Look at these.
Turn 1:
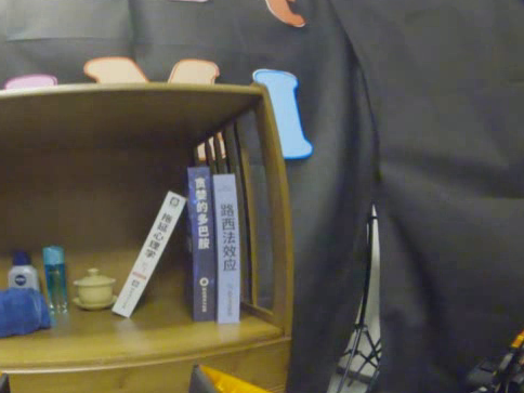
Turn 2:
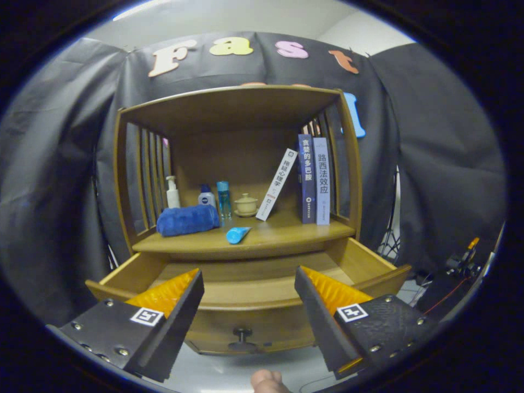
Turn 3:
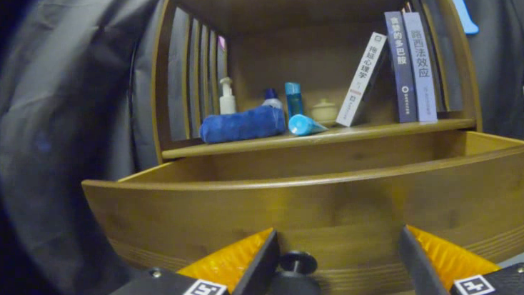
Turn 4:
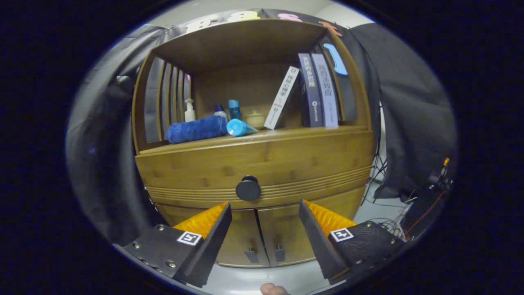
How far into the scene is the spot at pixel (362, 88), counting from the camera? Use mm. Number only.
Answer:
203
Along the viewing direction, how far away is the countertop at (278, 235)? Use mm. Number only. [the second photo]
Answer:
400
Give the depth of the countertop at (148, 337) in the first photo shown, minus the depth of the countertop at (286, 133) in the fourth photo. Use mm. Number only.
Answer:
211
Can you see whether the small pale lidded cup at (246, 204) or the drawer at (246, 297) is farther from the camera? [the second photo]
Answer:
small pale lidded cup
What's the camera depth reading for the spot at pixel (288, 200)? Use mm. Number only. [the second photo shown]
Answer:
700
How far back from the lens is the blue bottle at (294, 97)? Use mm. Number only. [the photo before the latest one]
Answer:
581
